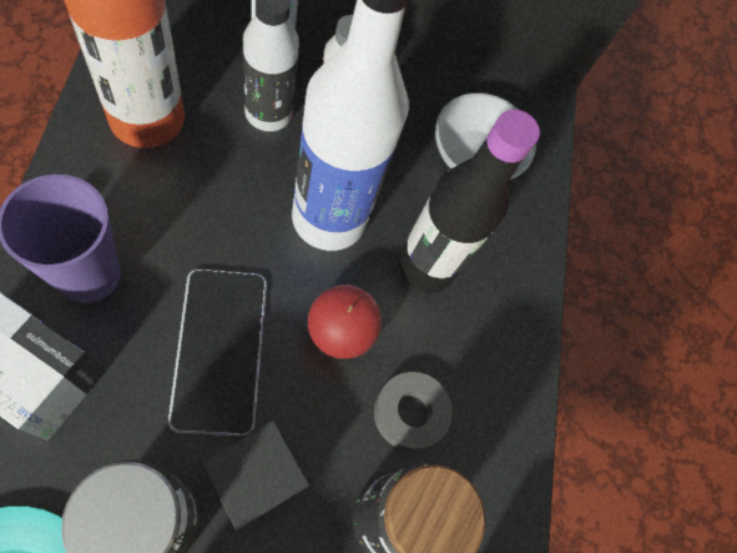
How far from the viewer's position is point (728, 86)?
180.8cm

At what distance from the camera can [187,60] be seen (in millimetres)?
674

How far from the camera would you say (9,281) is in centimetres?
55.3

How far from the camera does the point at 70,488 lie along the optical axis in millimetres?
499

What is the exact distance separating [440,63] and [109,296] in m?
0.448

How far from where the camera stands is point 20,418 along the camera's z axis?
1.467ft

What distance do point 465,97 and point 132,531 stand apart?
521mm

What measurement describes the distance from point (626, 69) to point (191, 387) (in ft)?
5.393

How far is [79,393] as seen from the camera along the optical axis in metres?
0.511

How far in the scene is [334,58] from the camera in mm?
428

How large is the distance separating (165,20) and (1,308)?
0.267 meters

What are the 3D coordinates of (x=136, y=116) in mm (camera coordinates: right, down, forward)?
(-218, -149, 580)

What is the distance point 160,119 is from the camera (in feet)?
1.954

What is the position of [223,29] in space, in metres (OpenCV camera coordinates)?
(-0.162, -0.275, 0.698)

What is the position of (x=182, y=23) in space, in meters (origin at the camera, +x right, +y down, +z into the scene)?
(-0.207, -0.280, 0.691)

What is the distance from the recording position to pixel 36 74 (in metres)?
1.452
